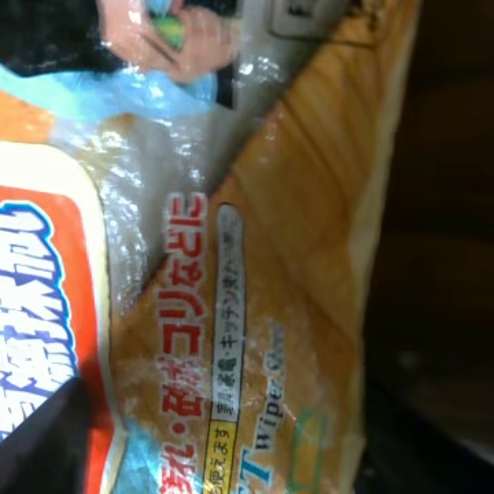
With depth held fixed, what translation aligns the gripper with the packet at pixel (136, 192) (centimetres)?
left by 0.9 / up by 5.0
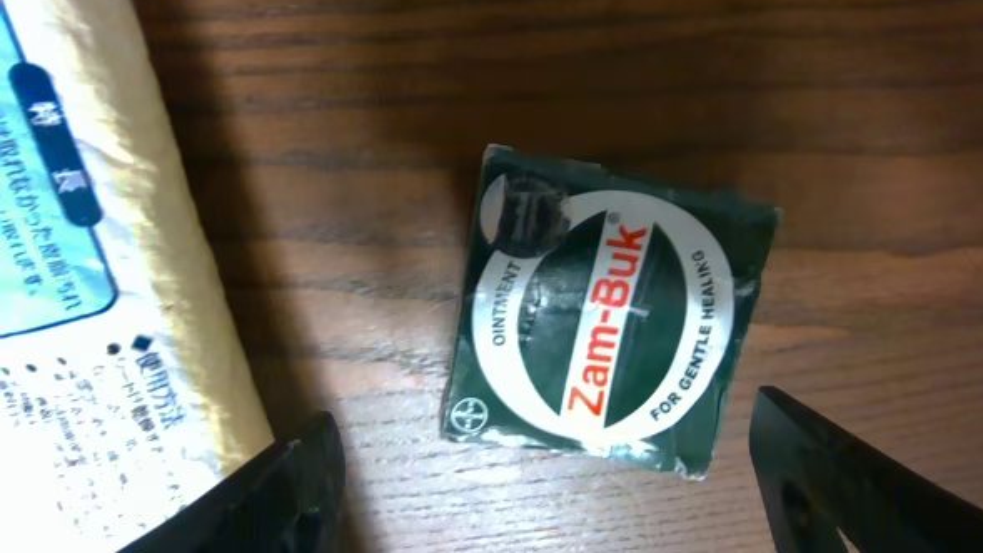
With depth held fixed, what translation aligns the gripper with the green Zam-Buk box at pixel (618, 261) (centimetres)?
right by 1.8 / up by 2.3
